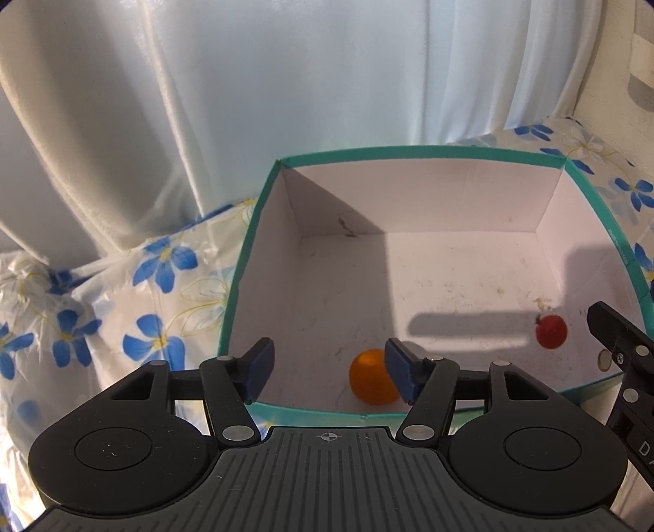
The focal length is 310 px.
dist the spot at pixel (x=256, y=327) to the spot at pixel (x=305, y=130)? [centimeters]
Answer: Around 24.3 centimeters.
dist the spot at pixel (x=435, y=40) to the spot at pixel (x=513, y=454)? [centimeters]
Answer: Around 40.7 centimeters.
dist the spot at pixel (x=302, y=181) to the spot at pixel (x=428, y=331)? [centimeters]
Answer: Around 17.7 centimeters.
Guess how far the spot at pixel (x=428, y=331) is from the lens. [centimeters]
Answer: Around 25.3 centimeters.
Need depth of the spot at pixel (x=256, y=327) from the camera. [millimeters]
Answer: Around 213 millimeters.
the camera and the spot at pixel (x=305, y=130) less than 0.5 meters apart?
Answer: Yes.
